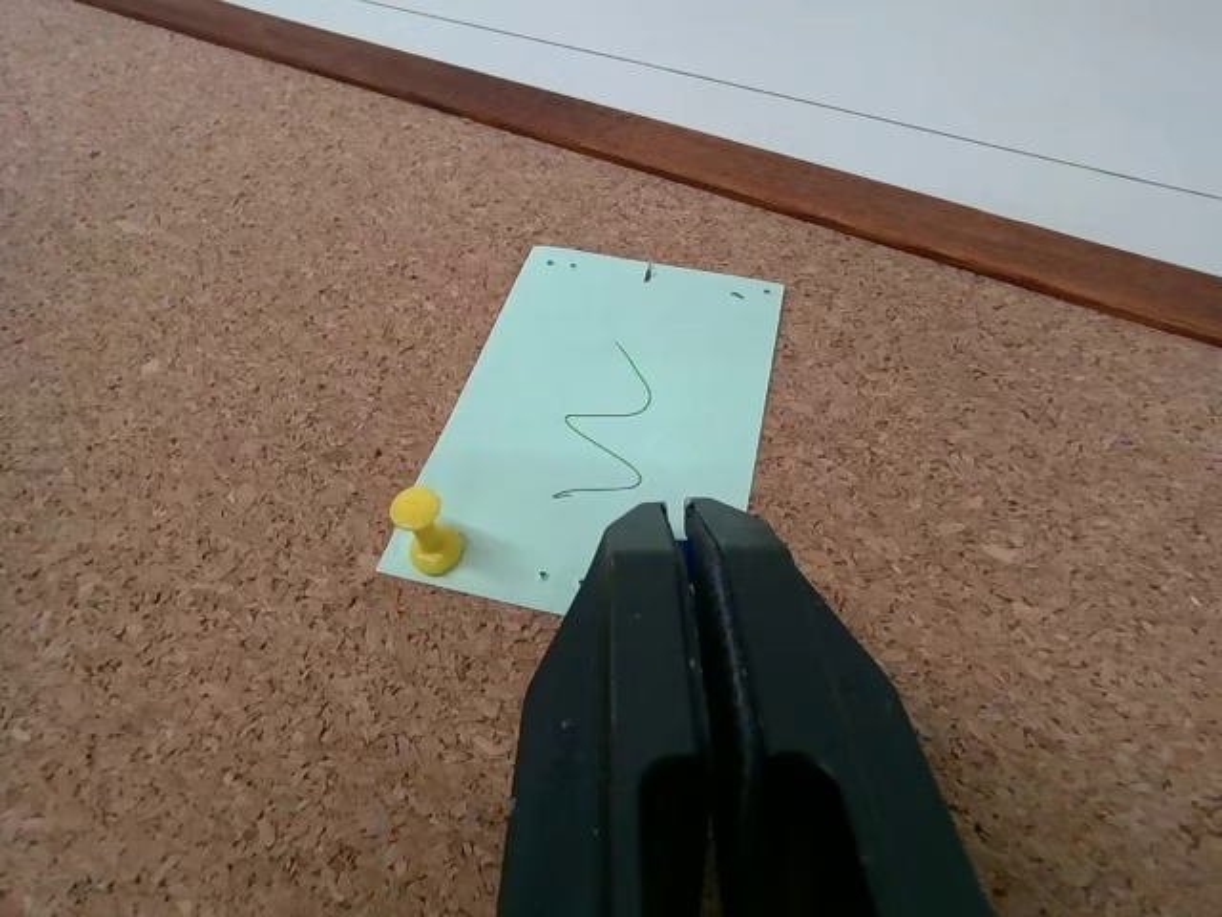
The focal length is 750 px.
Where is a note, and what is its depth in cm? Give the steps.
Position in the image: (611, 423)
Endpoints: (456, 401), (754, 469)
Apparent span = √((754 − 456)² + (469 − 401)²) = 306 px
Real span ≈ 5.1 cm
Distance = focal length × real span / apparent span = 750 × 5.1 / 306 = 12.5 cm
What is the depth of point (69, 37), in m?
0.212
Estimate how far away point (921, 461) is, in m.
0.118
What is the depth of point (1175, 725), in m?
0.093
